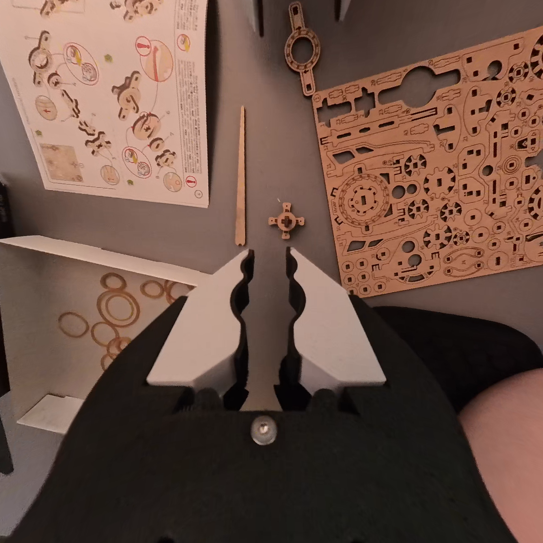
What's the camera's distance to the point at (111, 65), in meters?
0.155

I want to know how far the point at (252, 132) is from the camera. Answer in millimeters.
176

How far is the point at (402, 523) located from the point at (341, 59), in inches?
9.0

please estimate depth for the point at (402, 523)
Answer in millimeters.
38

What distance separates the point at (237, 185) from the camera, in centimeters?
18.7

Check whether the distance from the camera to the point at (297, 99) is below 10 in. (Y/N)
Y

